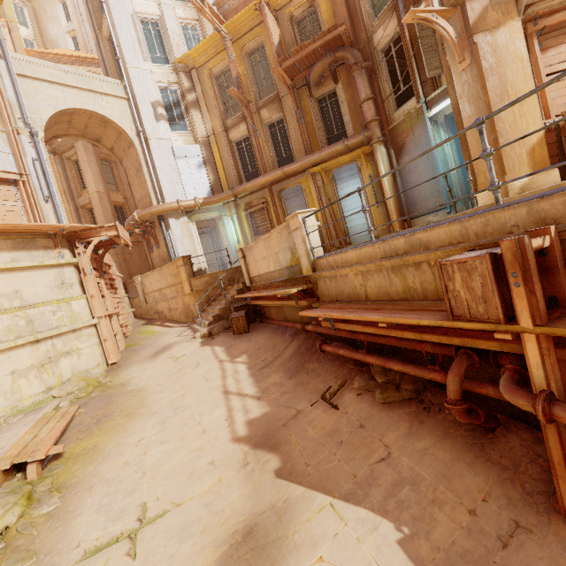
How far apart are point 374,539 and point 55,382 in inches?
377

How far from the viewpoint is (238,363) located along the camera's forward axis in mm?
7656

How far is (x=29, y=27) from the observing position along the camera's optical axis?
31391 millimetres

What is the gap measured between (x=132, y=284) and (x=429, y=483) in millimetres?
18977

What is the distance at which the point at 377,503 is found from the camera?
3.29 meters

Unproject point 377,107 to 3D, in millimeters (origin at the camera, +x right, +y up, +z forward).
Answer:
(4210, 7846, 12648)

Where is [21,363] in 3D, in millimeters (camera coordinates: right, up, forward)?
(-7312, -2239, 7918)

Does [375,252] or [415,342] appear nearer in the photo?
[415,342]

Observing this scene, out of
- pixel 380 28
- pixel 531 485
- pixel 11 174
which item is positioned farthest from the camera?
pixel 380 28

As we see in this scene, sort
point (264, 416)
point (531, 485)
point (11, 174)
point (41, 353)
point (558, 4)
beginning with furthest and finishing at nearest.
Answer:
point (11, 174) > point (41, 353) > point (558, 4) > point (264, 416) > point (531, 485)

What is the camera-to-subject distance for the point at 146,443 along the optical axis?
219 inches

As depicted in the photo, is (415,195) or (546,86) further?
(415,195)

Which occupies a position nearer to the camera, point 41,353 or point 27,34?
point 41,353

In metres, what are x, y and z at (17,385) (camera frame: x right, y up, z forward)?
(-7.27, -2.79, 7.74)

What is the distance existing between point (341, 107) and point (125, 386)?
48.8 ft

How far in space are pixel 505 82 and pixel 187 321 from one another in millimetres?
14624

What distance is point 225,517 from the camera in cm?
369

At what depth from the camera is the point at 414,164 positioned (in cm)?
1167

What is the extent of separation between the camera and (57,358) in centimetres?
869

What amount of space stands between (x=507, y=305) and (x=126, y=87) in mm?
19404

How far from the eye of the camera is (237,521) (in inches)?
142

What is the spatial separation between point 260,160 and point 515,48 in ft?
37.4

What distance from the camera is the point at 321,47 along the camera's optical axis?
41.0 ft
